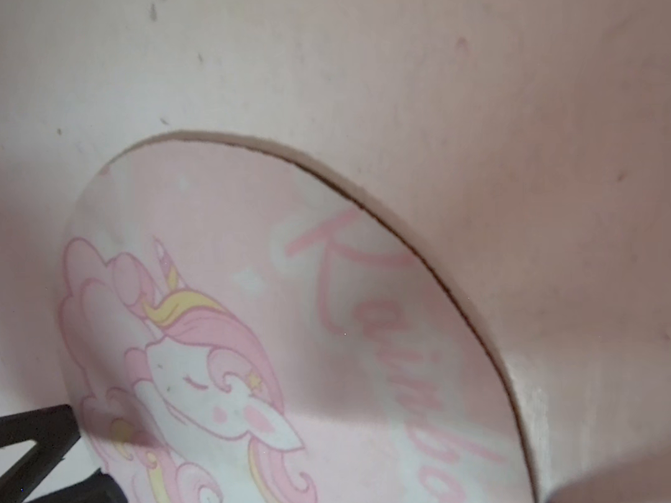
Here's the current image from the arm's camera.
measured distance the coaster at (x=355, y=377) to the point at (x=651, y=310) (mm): 67
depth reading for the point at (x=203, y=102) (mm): 111
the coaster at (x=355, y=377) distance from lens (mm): 105
